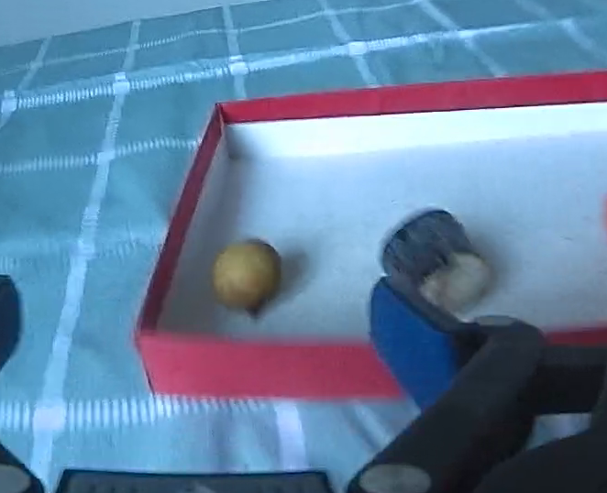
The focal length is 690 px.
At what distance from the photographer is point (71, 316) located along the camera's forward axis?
0.952 feet

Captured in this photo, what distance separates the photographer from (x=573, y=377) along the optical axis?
3.72 inches

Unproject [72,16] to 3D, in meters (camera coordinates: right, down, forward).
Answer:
(-0.291, -0.288, 0.796)

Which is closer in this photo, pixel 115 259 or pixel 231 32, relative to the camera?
pixel 115 259

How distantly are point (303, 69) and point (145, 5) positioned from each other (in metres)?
0.428

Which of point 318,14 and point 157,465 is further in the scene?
point 318,14

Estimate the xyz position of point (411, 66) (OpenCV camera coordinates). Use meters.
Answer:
(0.080, -0.127, 0.478)

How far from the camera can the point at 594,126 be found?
1.202ft

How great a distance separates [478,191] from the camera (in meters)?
0.335

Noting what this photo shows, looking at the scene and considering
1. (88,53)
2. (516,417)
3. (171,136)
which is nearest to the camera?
(516,417)

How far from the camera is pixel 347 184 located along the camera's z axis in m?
0.354

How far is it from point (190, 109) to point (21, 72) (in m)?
0.207

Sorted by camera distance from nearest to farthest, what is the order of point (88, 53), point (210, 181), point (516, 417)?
point (516, 417)
point (210, 181)
point (88, 53)

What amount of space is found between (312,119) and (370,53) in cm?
15.9

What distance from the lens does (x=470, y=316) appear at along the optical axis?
10.52 inches

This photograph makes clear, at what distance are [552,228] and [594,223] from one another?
2.2 centimetres

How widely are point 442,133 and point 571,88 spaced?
81 millimetres

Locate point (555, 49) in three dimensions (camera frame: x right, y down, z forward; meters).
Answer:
(0.195, -0.140, 0.479)

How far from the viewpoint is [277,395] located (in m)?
0.241

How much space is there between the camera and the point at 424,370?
12.0cm

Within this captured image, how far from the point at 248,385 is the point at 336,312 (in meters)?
0.055

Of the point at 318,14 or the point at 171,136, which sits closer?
the point at 171,136

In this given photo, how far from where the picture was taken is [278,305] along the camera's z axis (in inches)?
11.17
